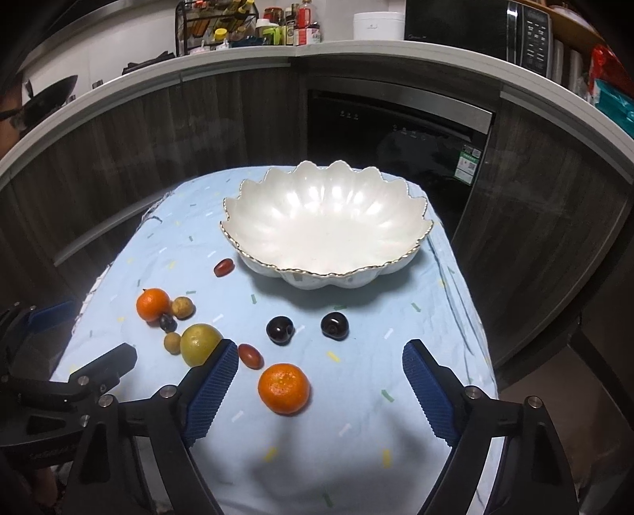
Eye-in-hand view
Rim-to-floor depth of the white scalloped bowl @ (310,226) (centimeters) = 6
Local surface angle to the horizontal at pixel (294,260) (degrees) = 2
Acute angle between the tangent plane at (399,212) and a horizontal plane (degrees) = 51
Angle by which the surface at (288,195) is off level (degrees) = 50
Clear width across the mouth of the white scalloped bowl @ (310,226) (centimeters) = 27
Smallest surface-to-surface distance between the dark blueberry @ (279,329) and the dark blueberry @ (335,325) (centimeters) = 3
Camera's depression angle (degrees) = 41
